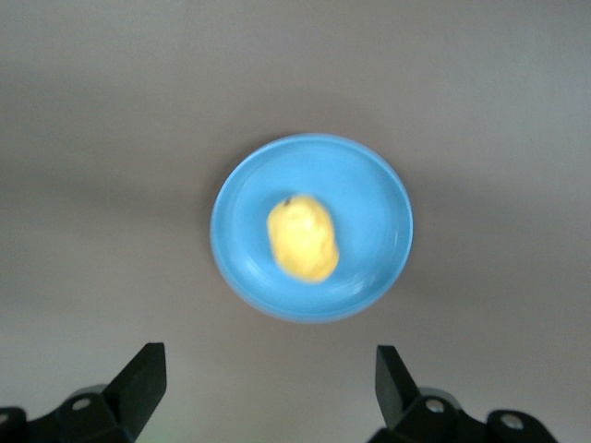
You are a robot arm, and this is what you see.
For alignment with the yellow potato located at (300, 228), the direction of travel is right.
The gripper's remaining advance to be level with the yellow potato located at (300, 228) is 17 cm.
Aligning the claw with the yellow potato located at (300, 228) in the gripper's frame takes 1 cm right and 4 cm up.
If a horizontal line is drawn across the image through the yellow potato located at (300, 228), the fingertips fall below it.
